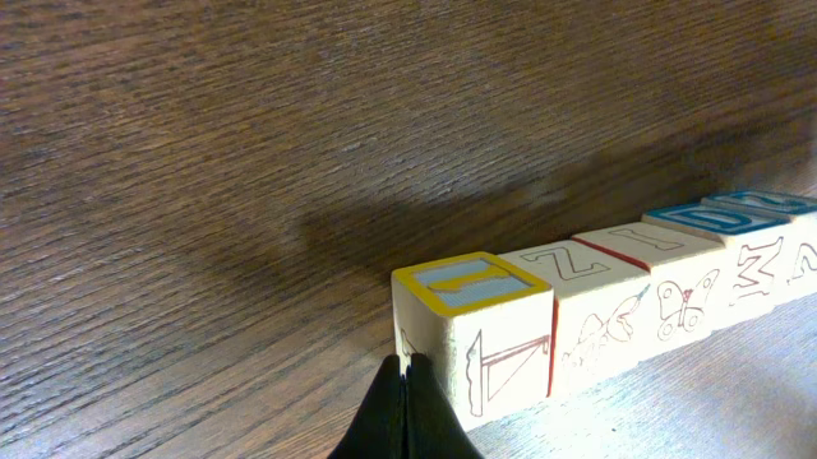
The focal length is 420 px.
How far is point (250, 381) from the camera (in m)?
0.103
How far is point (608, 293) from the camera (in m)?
0.097
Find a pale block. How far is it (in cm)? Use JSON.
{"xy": [472, 304], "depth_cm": 8.6}
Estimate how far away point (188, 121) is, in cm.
8.4
